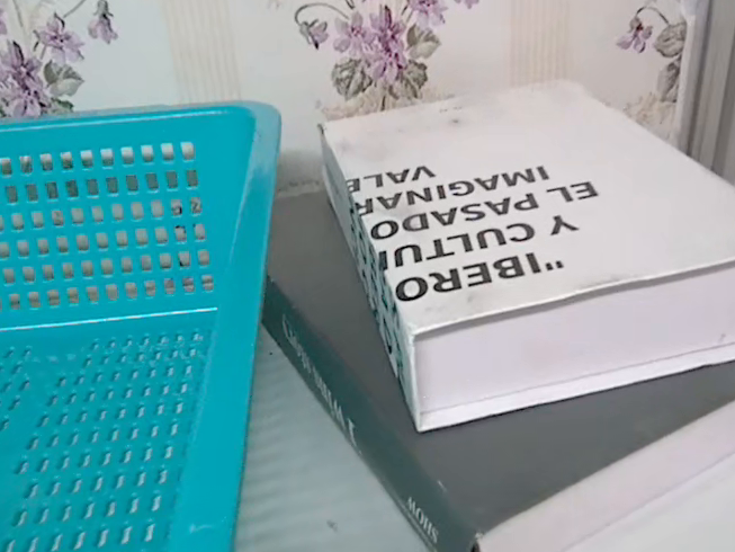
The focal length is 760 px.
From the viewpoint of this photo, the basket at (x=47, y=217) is 0.417 m away.
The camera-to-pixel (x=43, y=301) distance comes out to 0.428 m.
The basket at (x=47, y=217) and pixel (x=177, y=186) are 0.072 m apart.
